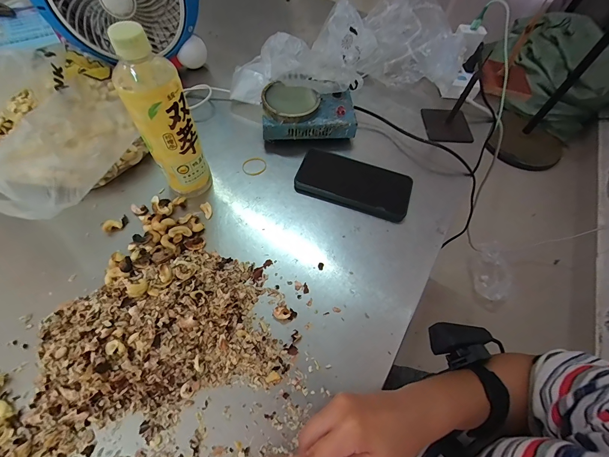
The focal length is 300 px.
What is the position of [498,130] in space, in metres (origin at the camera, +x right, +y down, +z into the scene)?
(0.395, -0.198, 0.605)

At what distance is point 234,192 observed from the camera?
445 millimetres

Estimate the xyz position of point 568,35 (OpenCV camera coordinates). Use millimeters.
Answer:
(1720, -1256, 1942)

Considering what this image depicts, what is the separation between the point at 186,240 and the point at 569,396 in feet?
1.403

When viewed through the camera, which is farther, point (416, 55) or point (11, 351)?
point (416, 55)

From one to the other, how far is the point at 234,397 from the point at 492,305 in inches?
46.28

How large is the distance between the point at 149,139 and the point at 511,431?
504mm

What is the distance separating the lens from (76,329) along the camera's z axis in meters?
0.324

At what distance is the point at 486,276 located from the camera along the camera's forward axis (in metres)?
1.235

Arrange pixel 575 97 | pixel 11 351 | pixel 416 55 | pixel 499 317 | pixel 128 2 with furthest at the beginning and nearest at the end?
pixel 575 97, pixel 499 317, pixel 416 55, pixel 128 2, pixel 11 351

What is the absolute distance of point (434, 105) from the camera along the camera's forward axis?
57.6 cm

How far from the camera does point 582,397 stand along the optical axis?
0.836ft

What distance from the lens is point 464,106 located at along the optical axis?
59.4 centimetres

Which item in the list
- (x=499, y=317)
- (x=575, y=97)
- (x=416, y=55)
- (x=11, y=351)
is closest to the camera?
(x=11, y=351)

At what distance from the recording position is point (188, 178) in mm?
395

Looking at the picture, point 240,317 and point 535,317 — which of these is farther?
point 535,317

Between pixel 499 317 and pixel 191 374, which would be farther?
pixel 499 317

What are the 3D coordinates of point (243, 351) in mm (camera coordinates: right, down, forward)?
(-66, 134, 325)

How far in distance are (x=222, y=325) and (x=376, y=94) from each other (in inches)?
20.28

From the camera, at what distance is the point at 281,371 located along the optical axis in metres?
0.323

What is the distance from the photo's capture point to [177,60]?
561 millimetres

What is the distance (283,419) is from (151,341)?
0.158 meters

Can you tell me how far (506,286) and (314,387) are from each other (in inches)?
48.82
